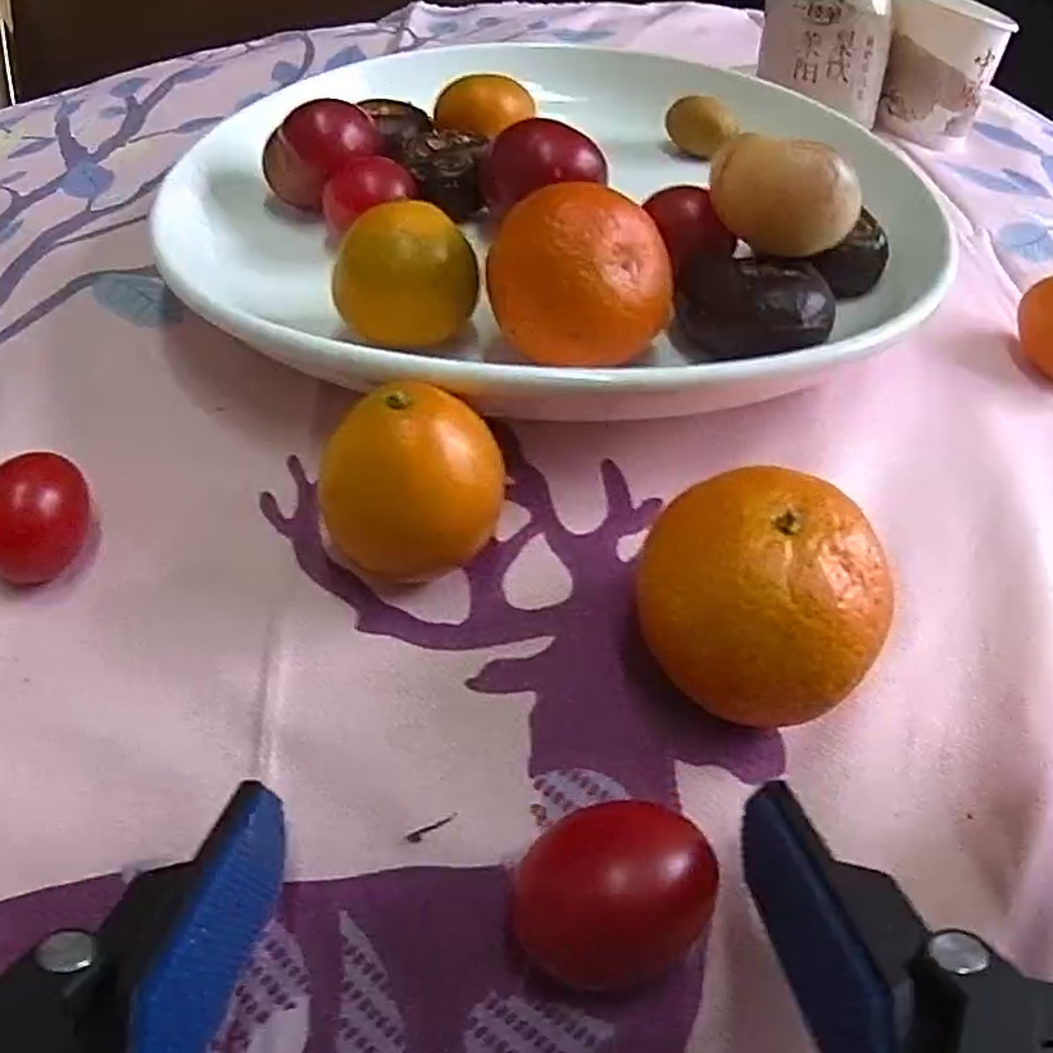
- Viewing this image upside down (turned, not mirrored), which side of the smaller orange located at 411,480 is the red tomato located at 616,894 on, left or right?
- Left
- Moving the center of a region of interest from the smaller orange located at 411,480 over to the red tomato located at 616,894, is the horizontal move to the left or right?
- Right
